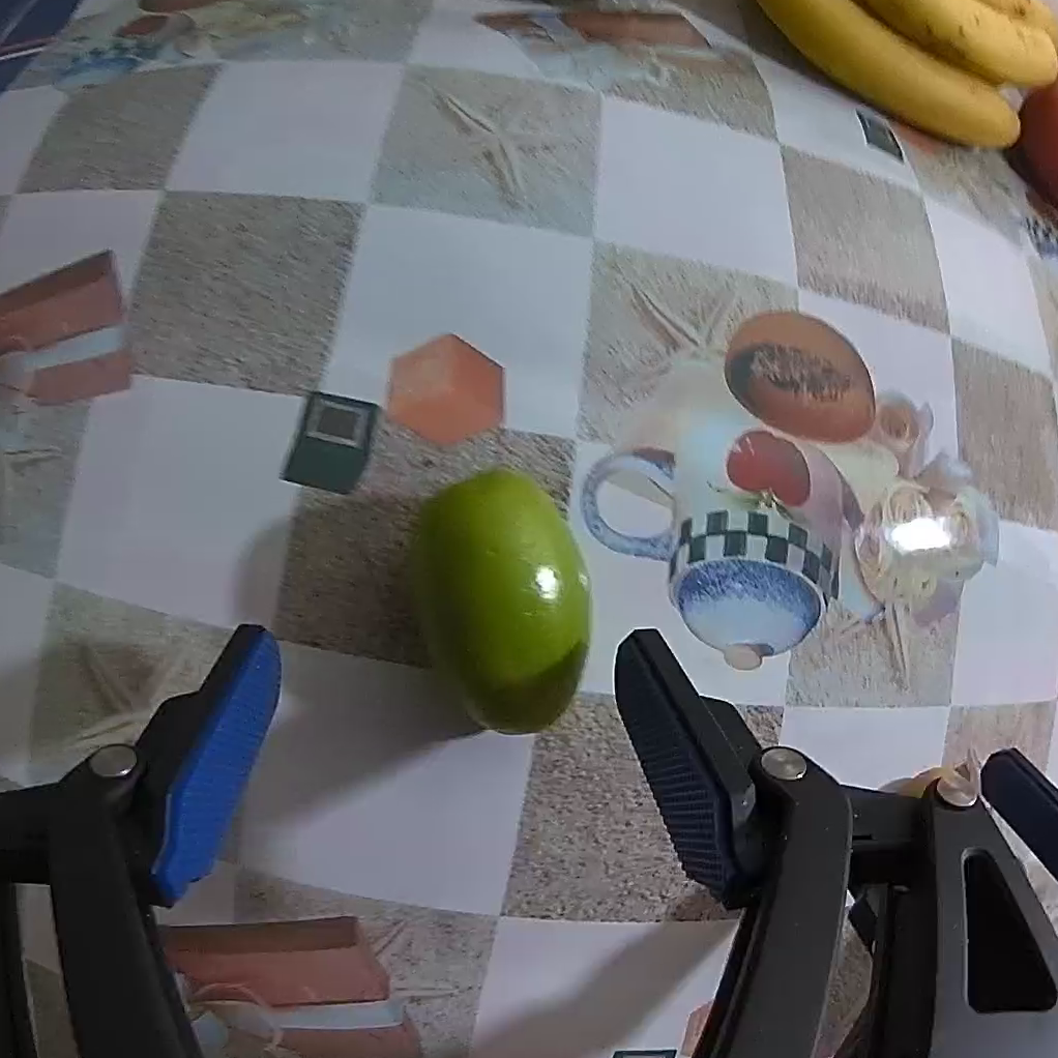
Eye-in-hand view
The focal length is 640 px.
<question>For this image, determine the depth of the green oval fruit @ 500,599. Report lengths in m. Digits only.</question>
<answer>0.115</answer>
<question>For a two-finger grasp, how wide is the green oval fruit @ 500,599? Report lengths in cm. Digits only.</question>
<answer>3.5</answer>
